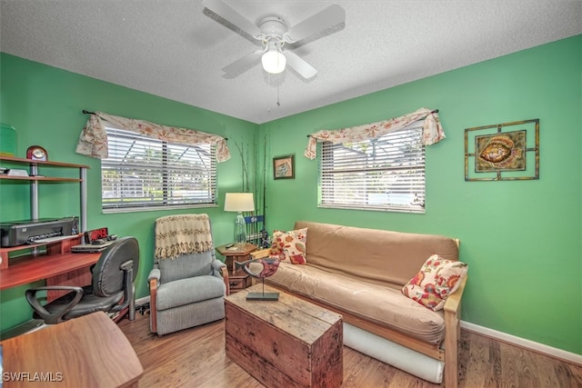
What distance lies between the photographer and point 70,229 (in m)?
2.06

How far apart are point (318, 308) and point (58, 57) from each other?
9.93 feet

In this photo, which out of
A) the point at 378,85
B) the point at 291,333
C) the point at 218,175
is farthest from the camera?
the point at 218,175

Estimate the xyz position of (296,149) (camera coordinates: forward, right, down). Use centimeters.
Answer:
(352, 8, -67)

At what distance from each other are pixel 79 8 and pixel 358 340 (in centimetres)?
312

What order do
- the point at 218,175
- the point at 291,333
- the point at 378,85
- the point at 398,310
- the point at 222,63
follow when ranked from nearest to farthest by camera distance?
the point at 291,333
the point at 398,310
the point at 222,63
the point at 378,85
the point at 218,175

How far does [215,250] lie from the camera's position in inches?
125

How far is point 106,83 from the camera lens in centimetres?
248

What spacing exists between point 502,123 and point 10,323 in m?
4.53

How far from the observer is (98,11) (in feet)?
5.00

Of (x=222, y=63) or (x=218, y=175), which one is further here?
(x=218, y=175)

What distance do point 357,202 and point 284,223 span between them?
4.13 ft

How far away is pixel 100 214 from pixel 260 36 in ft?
7.83

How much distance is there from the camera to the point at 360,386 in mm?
1612

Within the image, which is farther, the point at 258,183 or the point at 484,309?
the point at 258,183

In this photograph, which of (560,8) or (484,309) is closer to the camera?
(560,8)

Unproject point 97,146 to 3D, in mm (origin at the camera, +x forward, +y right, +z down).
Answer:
(2357, -1953, -478)

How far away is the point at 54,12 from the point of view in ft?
5.02

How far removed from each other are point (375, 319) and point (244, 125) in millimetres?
3223

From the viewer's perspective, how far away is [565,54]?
180cm

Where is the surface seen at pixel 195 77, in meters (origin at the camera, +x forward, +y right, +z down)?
(2.40, -0.98, -1.20)

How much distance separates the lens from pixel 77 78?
90.7 inches

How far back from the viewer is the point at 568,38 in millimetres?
1780
